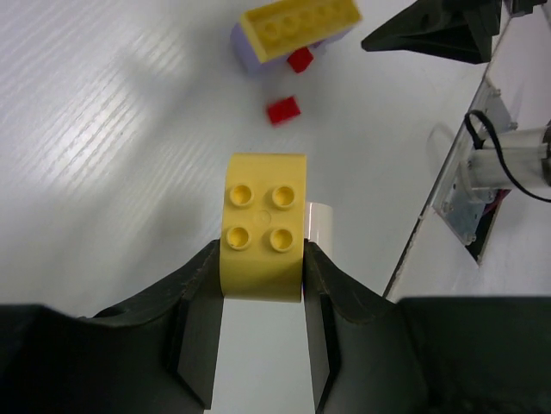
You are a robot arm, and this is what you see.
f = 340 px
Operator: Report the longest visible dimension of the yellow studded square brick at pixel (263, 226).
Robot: 5.8 cm
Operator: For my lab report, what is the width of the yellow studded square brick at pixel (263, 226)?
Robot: 3.1 cm
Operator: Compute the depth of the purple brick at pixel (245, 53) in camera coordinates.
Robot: 23.7 cm
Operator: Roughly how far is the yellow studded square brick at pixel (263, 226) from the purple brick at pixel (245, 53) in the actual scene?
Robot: 16.0 cm
